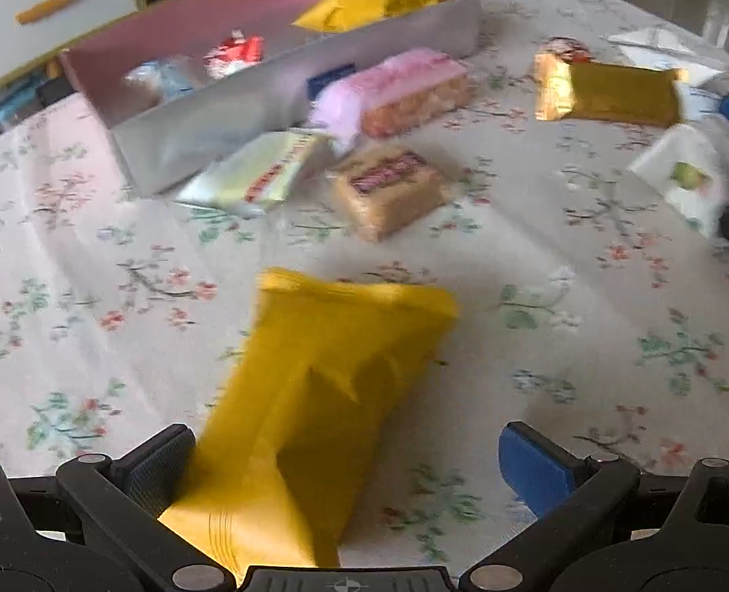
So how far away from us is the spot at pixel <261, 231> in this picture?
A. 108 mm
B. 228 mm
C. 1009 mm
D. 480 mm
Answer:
B
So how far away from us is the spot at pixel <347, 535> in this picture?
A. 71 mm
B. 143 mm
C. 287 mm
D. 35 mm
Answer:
B
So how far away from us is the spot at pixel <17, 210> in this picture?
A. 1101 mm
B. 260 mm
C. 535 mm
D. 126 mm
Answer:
B
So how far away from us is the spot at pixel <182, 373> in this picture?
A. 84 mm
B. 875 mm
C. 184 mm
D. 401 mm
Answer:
C
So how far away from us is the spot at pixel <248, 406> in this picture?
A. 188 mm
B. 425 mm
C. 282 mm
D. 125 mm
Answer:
D
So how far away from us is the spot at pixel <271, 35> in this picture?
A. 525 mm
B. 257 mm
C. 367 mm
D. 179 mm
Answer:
C
